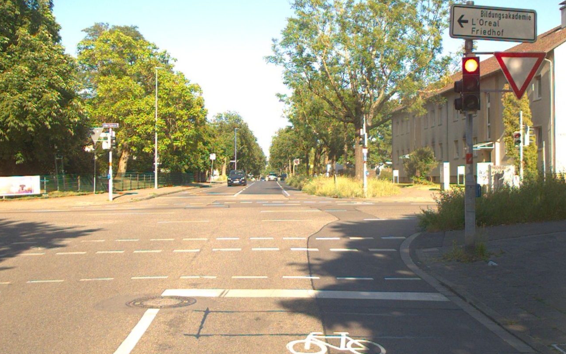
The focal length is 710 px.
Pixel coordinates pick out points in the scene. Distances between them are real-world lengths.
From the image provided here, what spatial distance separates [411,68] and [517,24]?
3214cm

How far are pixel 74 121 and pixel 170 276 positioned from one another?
2427cm

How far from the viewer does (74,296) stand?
862cm

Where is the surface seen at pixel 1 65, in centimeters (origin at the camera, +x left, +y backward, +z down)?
(1259, -3189, -476)

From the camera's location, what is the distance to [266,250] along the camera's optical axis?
42.0 ft

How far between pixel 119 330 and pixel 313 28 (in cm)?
3291

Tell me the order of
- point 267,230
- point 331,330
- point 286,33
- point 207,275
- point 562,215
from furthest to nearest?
point 286,33, point 267,230, point 562,215, point 207,275, point 331,330

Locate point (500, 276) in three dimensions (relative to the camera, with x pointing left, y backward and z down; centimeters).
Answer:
(-296, -966, 129)

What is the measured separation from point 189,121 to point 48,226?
37.3 meters

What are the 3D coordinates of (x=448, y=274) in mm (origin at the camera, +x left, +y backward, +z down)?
(-2348, -10080, 1319)

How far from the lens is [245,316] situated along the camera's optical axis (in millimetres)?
7247

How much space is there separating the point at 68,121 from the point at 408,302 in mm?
27548

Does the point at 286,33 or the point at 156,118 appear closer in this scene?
the point at 286,33

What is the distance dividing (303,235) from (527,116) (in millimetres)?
23704

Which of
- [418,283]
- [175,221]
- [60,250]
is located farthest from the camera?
[175,221]

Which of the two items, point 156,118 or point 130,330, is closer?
point 130,330

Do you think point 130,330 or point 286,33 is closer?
point 130,330

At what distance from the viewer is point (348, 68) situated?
41.3 metres

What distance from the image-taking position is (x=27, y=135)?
32411 millimetres

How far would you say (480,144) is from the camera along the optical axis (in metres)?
46.3

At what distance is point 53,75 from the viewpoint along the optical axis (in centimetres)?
3098

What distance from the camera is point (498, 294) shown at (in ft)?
27.6

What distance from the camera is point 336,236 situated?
15423mm
